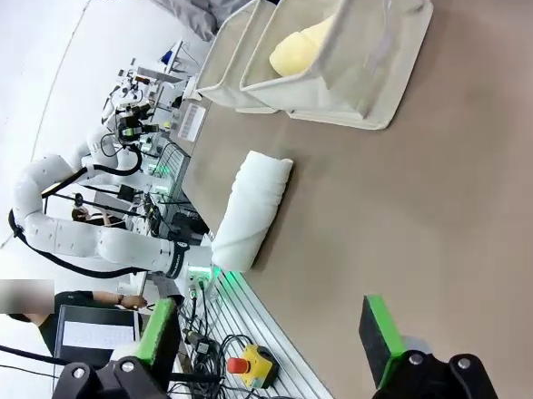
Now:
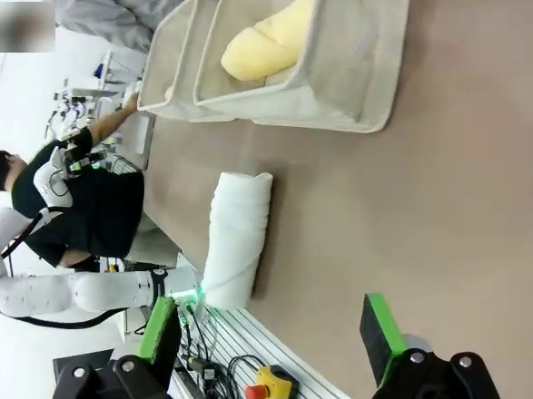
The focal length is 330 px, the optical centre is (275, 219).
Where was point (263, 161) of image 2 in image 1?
[289, 150]
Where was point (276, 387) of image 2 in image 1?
[257, 364]
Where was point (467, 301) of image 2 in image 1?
[429, 283]
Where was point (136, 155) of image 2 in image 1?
[187, 142]
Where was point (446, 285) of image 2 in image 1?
[413, 266]
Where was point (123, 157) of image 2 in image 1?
[175, 142]
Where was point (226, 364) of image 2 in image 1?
[220, 342]
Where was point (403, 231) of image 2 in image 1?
[386, 216]
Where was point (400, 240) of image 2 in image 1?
[383, 224]
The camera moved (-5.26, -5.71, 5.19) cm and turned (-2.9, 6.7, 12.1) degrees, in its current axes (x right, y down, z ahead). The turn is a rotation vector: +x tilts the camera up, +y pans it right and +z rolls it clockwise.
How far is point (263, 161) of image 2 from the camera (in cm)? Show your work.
Match in image 1: (289, 150)
Lens distortion: small
Corrected for the turn = (289, 150) rotated by (2.9, -6.7, -12.1) degrees = (234, 135)
Shift in x = 234 - 263 = -29 px
Pixels from centre = 234 - 275 = -41 px
Depth = (focal length * move right - pixels from centre * move ahead) / shift = (330 * (-5.26) - (-41) * 5.19) / (-29) = (-1735.8 - (-212.79)) / (-29) = -1523.01 / (-29) = 52.5 cm
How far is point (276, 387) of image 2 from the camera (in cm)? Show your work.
Match in image 1: (257, 364)
Lens distortion: too large to triangulate
Depth ≈ 62.0 cm
